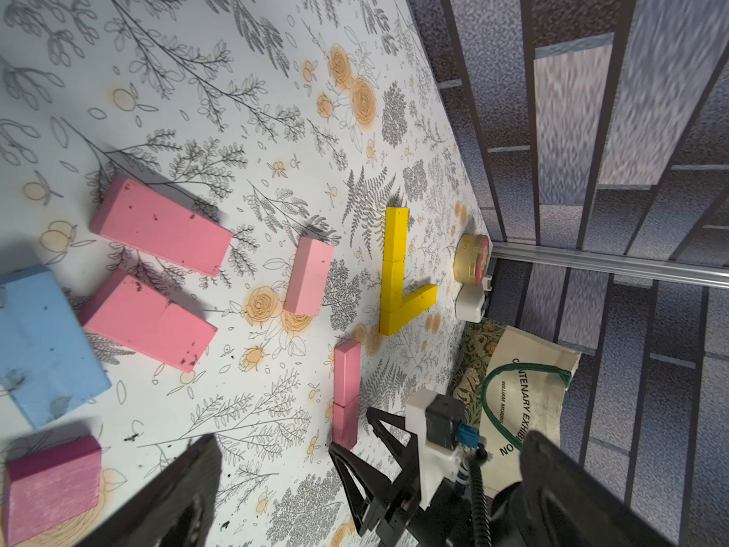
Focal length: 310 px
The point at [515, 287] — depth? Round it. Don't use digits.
eighty-six centimetres

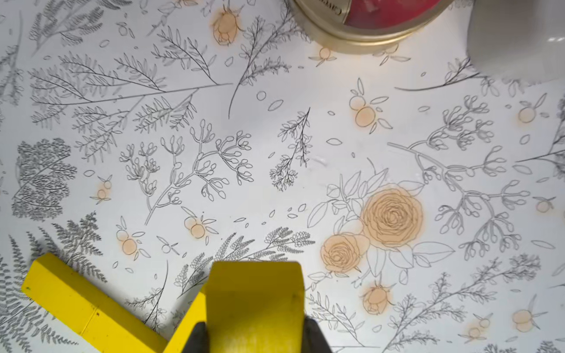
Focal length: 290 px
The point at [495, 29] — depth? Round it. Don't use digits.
seventeen centimetres

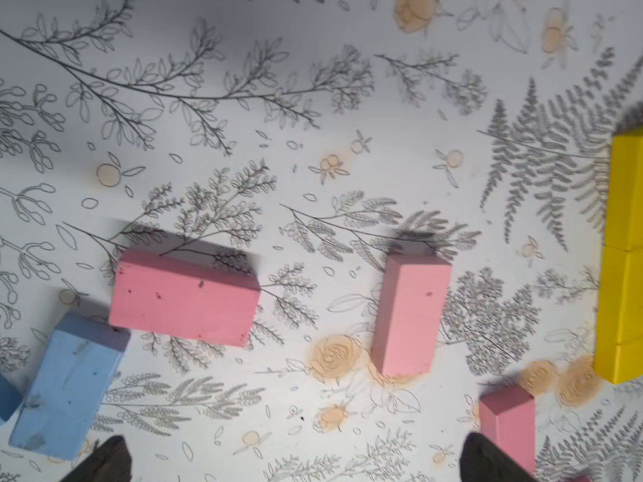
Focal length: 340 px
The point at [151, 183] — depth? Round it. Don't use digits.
fourteen centimetres

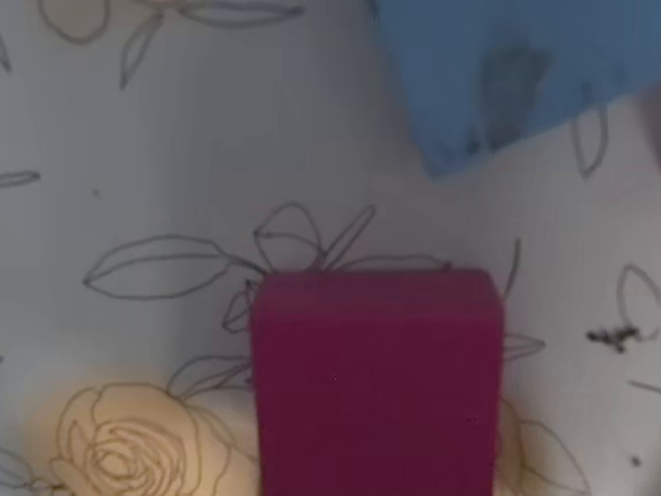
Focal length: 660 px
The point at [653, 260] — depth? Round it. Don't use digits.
nine centimetres

